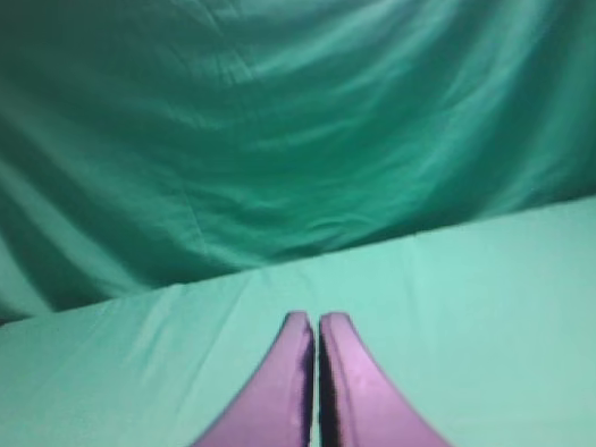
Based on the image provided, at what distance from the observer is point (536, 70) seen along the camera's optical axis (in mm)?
601

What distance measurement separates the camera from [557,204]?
65.8 centimetres

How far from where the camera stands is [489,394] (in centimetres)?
42.8

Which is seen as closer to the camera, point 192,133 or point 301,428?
point 301,428

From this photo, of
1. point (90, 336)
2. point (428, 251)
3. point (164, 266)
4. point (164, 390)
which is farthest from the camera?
point (164, 266)

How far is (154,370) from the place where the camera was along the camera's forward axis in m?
0.64

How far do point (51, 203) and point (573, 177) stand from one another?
71.7cm

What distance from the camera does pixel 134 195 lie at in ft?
2.64

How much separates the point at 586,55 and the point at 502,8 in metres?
0.10

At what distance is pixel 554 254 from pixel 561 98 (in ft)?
0.60

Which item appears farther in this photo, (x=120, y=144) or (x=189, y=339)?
(x=120, y=144)

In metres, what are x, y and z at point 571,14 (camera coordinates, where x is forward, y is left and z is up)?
(0.570, -0.289, 0.221)

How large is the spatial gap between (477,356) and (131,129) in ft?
1.72

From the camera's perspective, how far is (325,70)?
0.64 metres

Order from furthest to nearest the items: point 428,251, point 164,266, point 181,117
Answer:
point 164,266 > point 181,117 > point 428,251

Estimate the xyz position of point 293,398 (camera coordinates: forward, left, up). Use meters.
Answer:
(0.083, 0.001, -0.025)

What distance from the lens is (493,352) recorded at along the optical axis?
468 millimetres

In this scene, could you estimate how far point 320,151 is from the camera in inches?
27.93

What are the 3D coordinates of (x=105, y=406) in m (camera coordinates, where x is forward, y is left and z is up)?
(0.602, 0.199, -0.189)

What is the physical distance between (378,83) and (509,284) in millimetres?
264

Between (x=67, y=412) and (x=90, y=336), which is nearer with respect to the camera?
(x=67, y=412)

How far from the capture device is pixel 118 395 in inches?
24.22

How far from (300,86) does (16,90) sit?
394 mm
